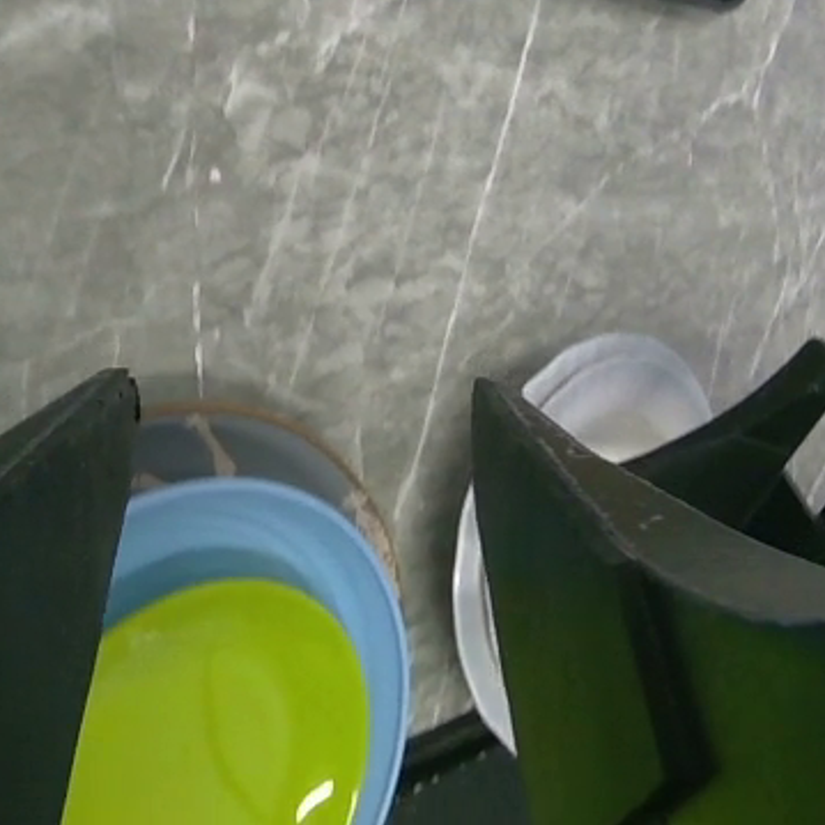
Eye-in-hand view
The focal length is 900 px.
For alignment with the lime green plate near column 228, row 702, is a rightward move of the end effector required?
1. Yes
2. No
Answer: 2
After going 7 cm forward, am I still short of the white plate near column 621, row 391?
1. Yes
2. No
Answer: 1
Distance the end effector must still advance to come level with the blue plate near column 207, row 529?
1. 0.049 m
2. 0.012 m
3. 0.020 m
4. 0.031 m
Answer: 1
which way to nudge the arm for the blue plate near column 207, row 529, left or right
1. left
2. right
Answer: 1
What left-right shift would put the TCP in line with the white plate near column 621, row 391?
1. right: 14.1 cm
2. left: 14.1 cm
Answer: 1
